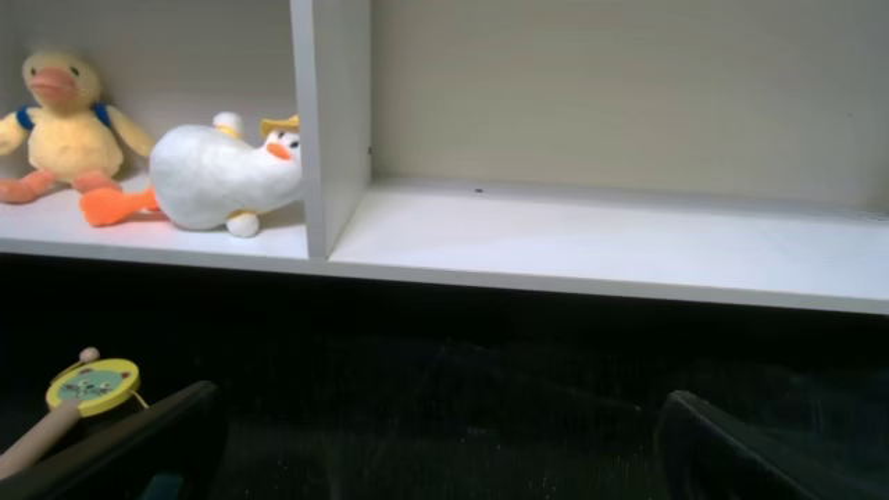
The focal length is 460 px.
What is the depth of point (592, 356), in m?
0.377
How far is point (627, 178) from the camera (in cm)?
47.6
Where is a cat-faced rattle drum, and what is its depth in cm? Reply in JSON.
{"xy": [97, 384], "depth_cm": 29.9}
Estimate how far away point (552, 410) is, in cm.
32.5
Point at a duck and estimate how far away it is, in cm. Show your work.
Position in the image: (72, 124)
Edges: (77, 57), (77, 189)
Size in pixels = 189 - 57 = 132 px
Physical size ≈ 11.5 cm
Depth = focal length * physical size / size in pixels = 460 * 11.5 / 132 = 40.1 cm
